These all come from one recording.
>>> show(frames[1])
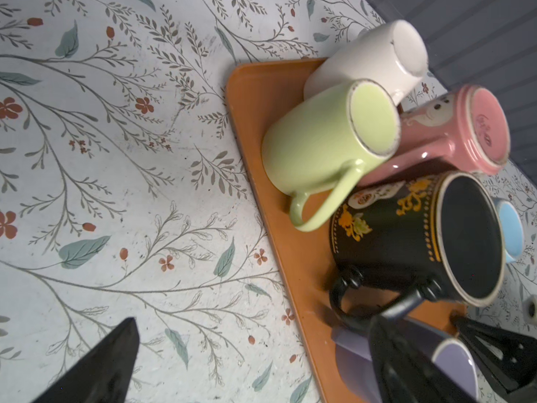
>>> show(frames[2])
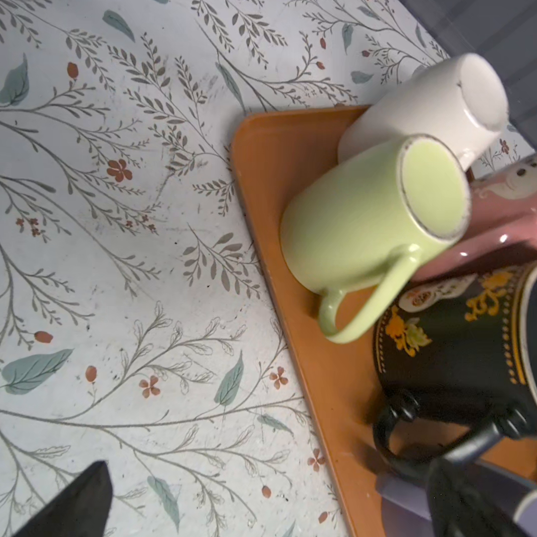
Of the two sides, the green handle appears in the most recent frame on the right.
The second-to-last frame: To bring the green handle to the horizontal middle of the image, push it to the left.
